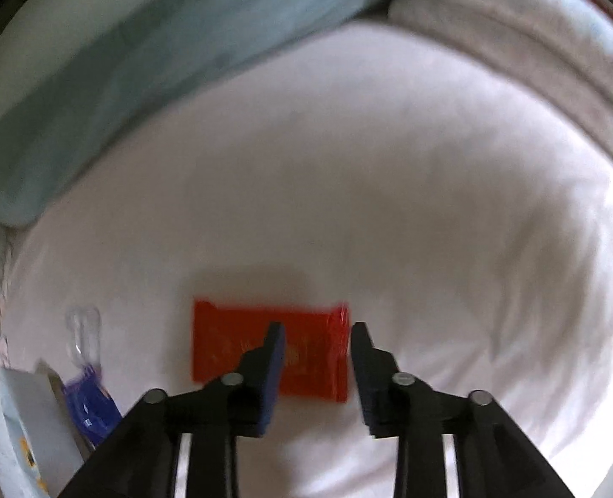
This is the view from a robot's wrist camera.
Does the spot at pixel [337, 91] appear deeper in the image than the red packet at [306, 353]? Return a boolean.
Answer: true
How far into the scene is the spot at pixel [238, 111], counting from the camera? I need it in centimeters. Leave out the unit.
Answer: 26.1
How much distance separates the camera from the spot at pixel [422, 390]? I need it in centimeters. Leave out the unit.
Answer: 6.6
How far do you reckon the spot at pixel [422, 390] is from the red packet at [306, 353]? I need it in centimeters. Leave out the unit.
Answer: 8.3
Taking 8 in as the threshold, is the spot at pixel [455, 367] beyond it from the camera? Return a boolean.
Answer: false
